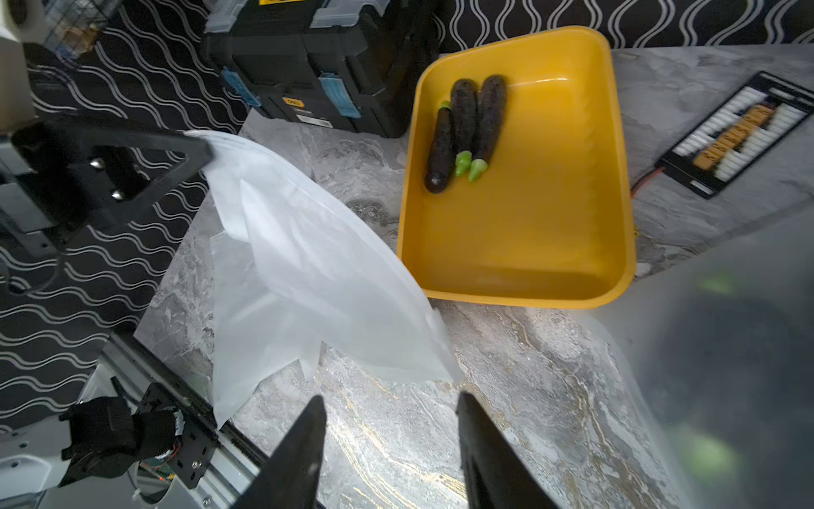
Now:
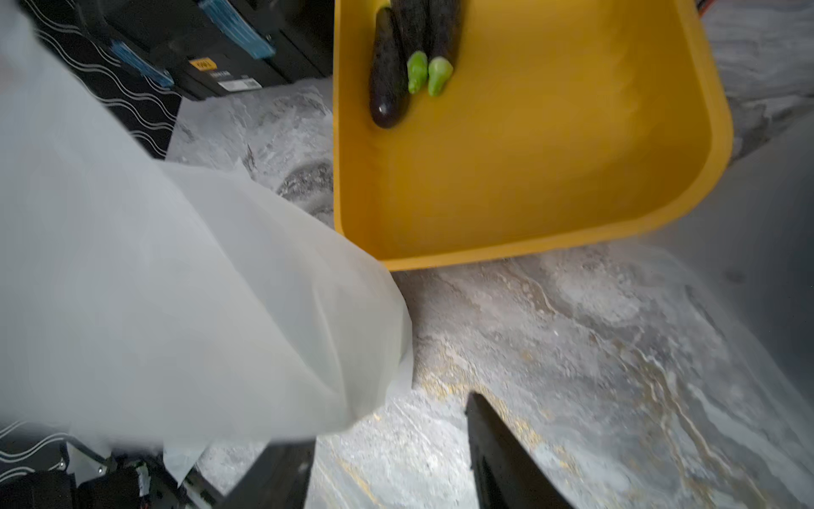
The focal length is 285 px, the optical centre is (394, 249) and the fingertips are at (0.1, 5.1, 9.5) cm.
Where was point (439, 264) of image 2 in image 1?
[459, 299]
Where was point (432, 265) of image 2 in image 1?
[454, 299]
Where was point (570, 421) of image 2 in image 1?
[529, 415]
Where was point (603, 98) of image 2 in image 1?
[578, 218]
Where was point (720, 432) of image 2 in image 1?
[612, 431]
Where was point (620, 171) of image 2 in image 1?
[581, 267]
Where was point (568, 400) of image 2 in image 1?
[529, 402]
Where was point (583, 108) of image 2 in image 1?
[566, 220]
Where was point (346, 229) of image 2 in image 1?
[403, 259]
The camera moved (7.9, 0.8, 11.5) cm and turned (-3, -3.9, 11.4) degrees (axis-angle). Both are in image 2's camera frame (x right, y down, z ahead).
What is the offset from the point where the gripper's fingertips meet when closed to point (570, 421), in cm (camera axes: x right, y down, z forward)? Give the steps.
Same point in image 1: (529, 415)
Lens distortion: small, but non-square pixels can throw off triangulation
Depth by eye: about 20.5 cm
Right of the camera: about 12.7 cm
Down from the camera: about 11.6 cm
From the fingertips = (right, down, depth) - fingertips = (12.7, 11.6, 20.5) - (0.1, 5.1, 9.5) = (12.6, 6.5, 11.0) cm
Would closing now pinch that exact spot? no
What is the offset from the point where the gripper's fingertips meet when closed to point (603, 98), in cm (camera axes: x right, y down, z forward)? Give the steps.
Same point in image 1: (578, 218)
Lens distortion: small, but non-square pixels can throw off triangulation
Depth by eye: about 22.6 cm
Right of the camera: about 16.6 cm
Down from the camera: about -11.2 cm
From the fingertips = (right, down, depth) - fingertips = (16.6, -11.2, 22.6) - (0.1, 5.1, 9.5) = (16.5, -16.3, 13.1) cm
Would closing now pinch that exact spot? no
